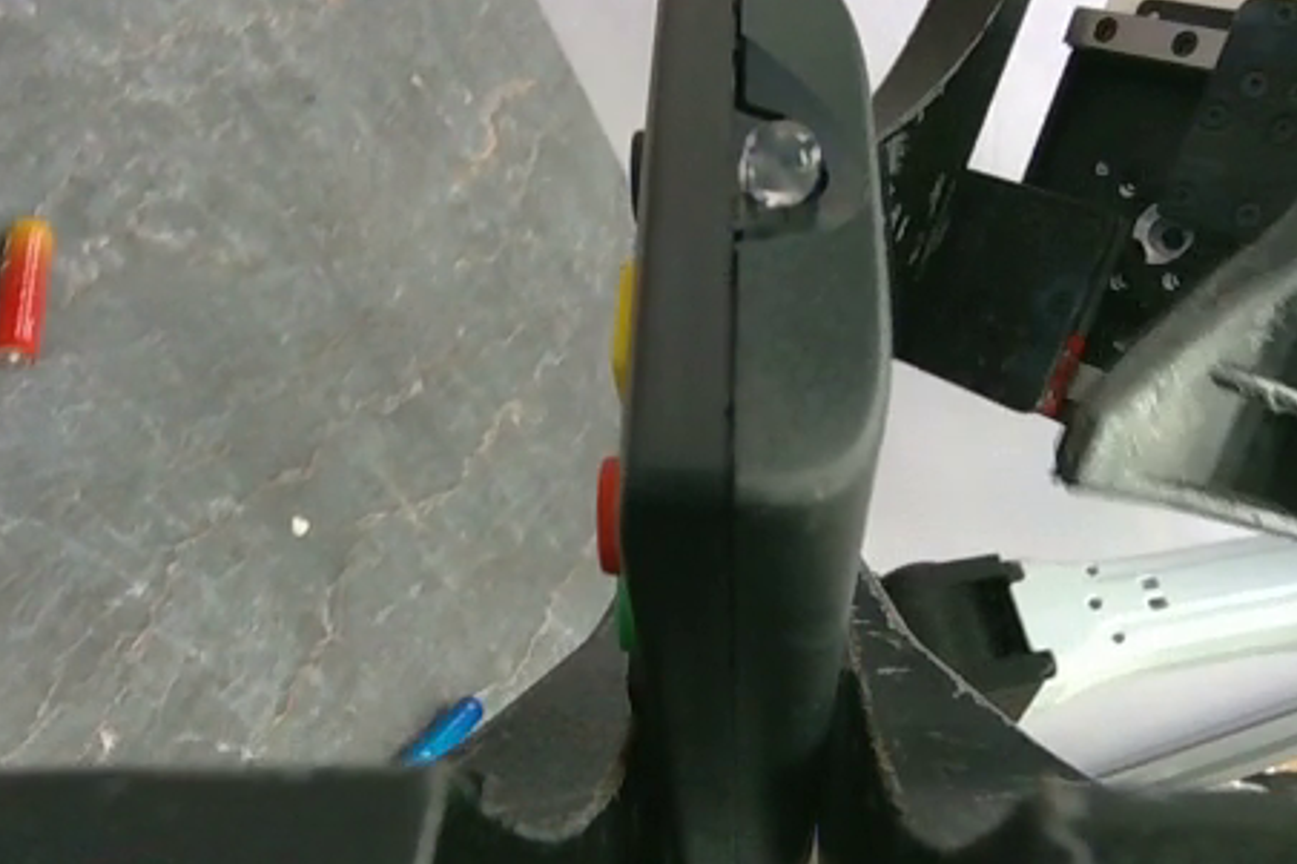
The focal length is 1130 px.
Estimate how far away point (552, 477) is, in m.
0.511
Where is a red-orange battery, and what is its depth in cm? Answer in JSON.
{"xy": [18, 288], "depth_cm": 28.7}
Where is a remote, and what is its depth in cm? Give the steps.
Position in the image: (747, 423)
Edges: (626, 467), (869, 482)
Size in the image = sqrt((869 - 626)^2 + (482 - 467)^2) = 243 px
Actual size: about 1.2 cm
Distance = focal length * actual size / size in the image = 1130 * 1.2 / 243 = 5.6 cm
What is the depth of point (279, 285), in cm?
39.6
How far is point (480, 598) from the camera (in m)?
0.424
